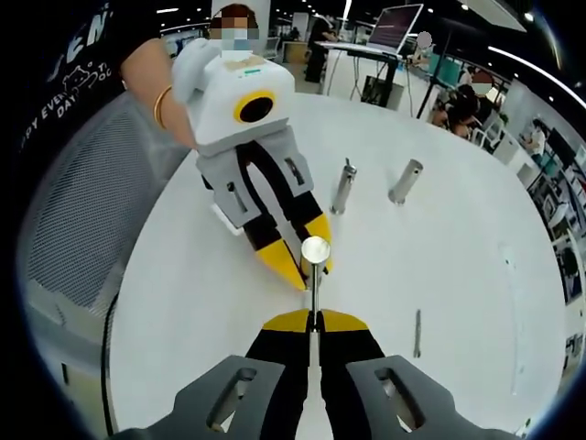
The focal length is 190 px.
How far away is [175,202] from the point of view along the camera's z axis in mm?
215

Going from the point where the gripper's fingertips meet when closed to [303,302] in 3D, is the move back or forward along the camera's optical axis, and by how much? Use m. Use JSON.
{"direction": "forward", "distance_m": 0.040}

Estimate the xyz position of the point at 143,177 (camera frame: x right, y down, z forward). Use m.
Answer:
(-0.265, -0.076, 0.229)

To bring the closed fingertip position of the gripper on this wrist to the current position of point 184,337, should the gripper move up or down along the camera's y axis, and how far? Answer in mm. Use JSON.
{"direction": "down", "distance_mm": 44}

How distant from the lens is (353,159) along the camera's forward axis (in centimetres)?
28.9

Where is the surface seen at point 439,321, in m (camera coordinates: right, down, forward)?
(0.148, 0.107, 0.156)

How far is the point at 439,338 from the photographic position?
0.14 meters

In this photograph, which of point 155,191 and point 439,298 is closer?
point 439,298

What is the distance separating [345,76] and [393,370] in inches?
81.32

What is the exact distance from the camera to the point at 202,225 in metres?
0.20

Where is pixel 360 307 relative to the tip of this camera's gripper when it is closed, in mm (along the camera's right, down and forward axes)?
(48, 17, 40)

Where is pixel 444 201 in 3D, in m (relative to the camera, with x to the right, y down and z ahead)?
(0.232, -0.037, 0.262)

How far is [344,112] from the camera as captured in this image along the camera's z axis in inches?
15.77

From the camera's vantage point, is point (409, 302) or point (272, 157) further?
point (409, 302)

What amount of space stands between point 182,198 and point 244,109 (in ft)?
0.59

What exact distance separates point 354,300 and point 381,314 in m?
0.03

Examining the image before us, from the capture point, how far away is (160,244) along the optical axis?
7.09 inches

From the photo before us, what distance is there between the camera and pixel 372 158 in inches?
11.79

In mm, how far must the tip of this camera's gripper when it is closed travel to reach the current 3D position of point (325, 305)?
44

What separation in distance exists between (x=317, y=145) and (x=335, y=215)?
0.14 m

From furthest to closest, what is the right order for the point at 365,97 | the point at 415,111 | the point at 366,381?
1. the point at 365,97
2. the point at 415,111
3. the point at 366,381

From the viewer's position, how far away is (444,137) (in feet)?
1.40

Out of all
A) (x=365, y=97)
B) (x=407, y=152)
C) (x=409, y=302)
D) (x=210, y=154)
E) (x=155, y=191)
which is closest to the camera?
(x=210, y=154)

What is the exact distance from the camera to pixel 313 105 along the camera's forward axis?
1.332 ft

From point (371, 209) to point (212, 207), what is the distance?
0.20 metres

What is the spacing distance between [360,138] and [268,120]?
0.26 meters

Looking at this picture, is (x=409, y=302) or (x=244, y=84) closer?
(x=244, y=84)
